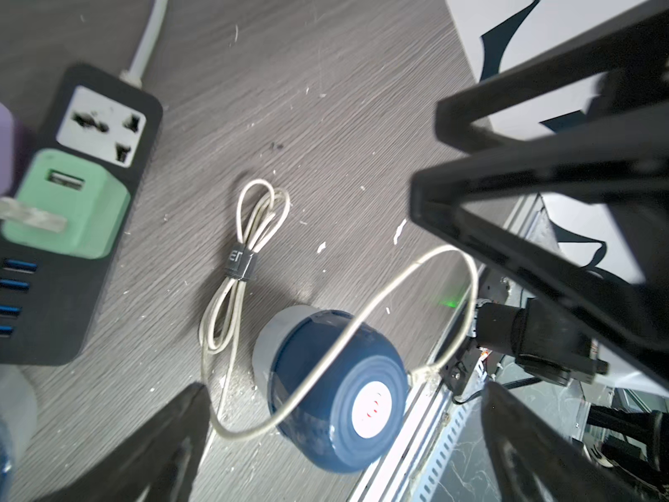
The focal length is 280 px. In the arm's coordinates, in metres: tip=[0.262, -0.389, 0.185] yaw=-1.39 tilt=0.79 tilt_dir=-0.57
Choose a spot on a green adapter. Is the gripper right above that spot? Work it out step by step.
Green adapter: pixel (70, 187)
Where the gripper would land: (225, 322)
Gap right in the image ≈ -0.086 m
Gap up in the image ≈ 0.077 m
Image right, in the arm's axes = (cos(yaw), sin(yaw)) = (cos(-1.39), sin(-1.39)) = (0.180, -0.984)
Image up, in the arm's axes = (-sin(yaw), cos(yaw)) = (0.984, 0.180)
Move = gap right × image right + gap up × image up = -0.086 × (0.180, -0.984) + 0.077 × (0.984, 0.180) = (0.060, 0.098) m
Goal = tip + move = (0.262, -0.389) + (0.060, 0.098) = (0.322, -0.291) m
Length of the move = √(0.060² + 0.098²) = 0.115 m
Lined up (within 0.02 m)? 0.115 ≥ 0.02, so no
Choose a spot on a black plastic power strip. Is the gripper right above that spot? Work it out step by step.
Black plastic power strip: pixel (36, 293)
Where the gripper would land: (225, 322)
Gap right in the image ≈ -0.103 m
Gap up in the image ≈ 0.029 m
Image right, in the arm's axes = (cos(yaw), sin(yaw)) = (cos(-1.39), sin(-1.39)) = (0.180, -0.984)
Image up, in the arm's axes = (-sin(yaw), cos(yaw)) = (0.984, 0.180)
Move = gap right × image right + gap up × image up = -0.103 × (0.180, -0.984) + 0.029 × (0.984, 0.180) = (0.010, 0.107) m
Goal = tip + move = (0.262, -0.389) + (0.010, 0.107) = (0.272, -0.282) m
Length of the move = √(0.010² + 0.107²) = 0.107 m
Lined up (within 0.02 m)? 0.107 ≥ 0.02, so no
